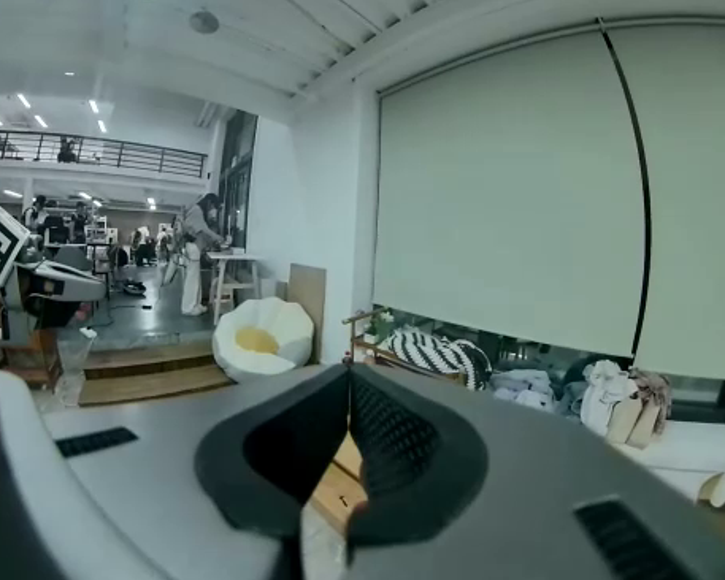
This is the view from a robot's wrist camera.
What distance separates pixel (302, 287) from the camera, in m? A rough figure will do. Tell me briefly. 2.4 m, roughly.
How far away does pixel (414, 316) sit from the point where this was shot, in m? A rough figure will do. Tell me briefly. 1.9 m from the camera.
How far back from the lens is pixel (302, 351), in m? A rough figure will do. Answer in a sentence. It's about 2.0 m away.
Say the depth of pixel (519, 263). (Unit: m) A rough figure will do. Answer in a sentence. It's about 1.3 m away.
